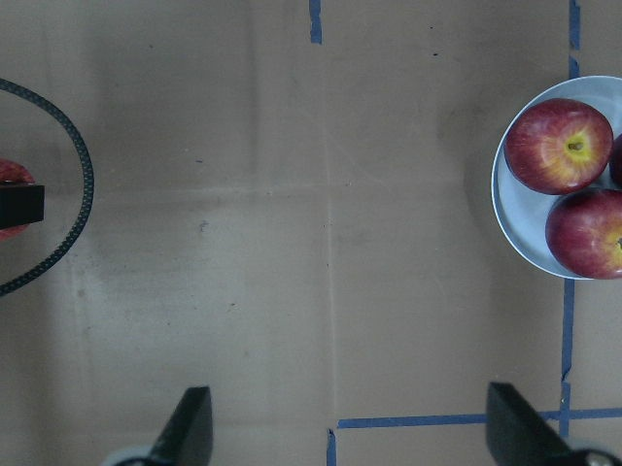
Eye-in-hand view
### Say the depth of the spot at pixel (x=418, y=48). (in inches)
16

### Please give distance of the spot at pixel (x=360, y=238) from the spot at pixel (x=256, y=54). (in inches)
8

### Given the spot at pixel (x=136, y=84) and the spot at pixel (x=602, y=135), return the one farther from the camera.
spot at pixel (x=136, y=84)

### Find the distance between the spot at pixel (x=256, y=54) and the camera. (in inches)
16

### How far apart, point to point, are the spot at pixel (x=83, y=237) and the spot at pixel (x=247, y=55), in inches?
9

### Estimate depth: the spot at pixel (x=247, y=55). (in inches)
16

